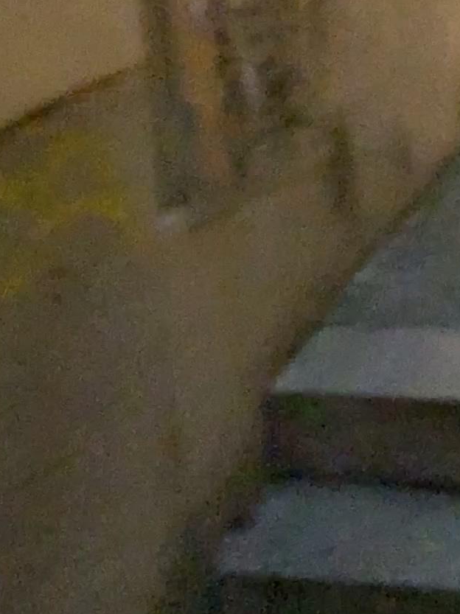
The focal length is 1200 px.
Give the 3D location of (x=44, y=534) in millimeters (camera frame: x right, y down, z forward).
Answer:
(-240, 295, 1596)

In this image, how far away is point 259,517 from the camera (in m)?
2.11

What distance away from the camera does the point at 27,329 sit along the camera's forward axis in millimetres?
1549

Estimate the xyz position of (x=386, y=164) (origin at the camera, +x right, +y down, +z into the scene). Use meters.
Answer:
(0.46, -0.42, 3.48)

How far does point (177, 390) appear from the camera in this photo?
6.69 feet

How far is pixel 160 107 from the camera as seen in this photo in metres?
1.94

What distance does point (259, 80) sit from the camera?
7.99 ft

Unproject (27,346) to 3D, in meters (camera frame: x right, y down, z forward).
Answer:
(-0.26, 0.05, 1.55)

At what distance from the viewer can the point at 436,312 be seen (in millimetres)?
2574

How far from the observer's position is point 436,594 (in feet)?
6.11

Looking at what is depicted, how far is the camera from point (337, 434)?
84.5 inches

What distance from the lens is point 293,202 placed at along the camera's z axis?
2.68m
